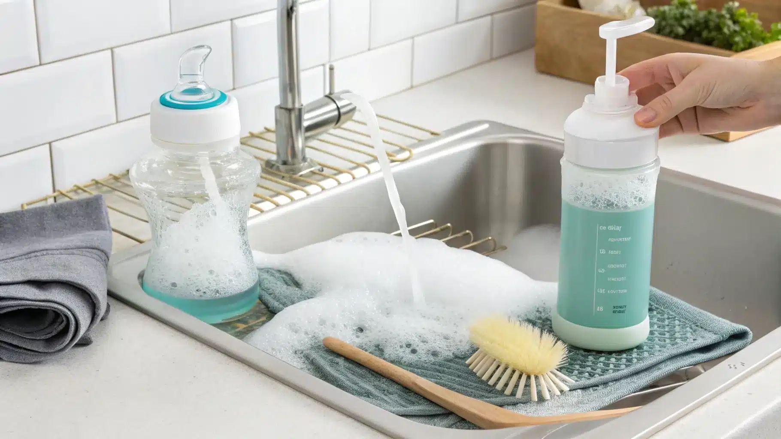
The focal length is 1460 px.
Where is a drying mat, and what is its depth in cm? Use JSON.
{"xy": [589, 370], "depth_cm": 103.1}
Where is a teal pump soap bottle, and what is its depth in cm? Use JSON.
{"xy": [607, 213], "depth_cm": 101.7}
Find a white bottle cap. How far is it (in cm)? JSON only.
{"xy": [611, 115], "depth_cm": 98.7}
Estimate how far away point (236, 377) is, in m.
0.952
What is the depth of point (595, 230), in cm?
102.2
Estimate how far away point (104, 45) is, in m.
1.239
